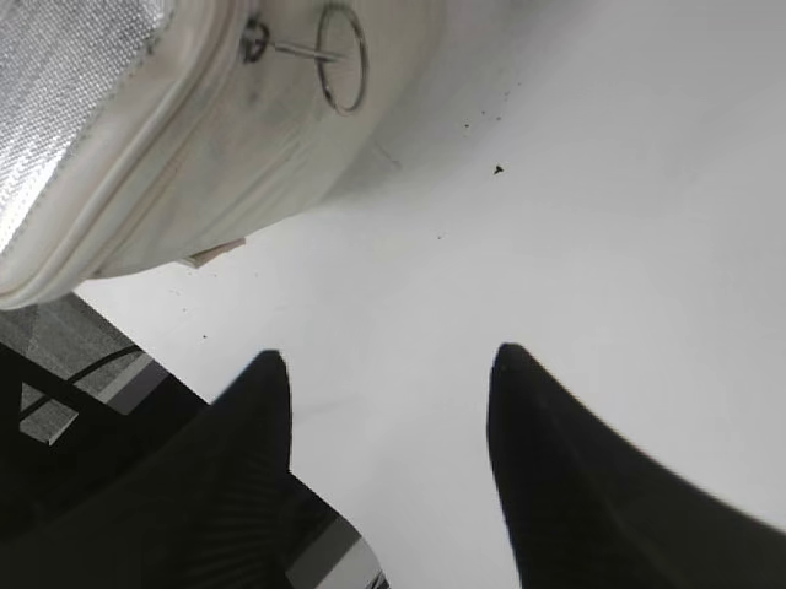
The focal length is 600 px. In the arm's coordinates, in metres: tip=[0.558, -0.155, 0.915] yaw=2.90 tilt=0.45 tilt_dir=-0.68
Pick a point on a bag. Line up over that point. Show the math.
Bag: pixel (165, 129)
Spot straight below the gripper: (522, 255)
Gap right in the picture ≈ -0.055 m
Gap up in the picture ≈ 0.052 m
Picture right, in the arm's axes = (cos(yaw), sin(yaw)) = (cos(2.90), sin(2.90)) = (-0.971, 0.239)
Picture up, in the arm's axes = (-sin(yaw), cos(yaw)) = (-0.239, -0.971)
Move = gap right × picture right + gap up × picture up = -0.055 × (-0.971, 0.239) + 0.052 × (-0.239, -0.971) = (0.041, -0.064) m
Goal = tip + move = (0.558, -0.155) + (0.041, -0.064) = (0.599, -0.219) m
Length of the move = √(0.041² + (-0.064)²) = 0.076 m
Lined up already (within 0.02 m)? 0.076 ≥ 0.02, so no
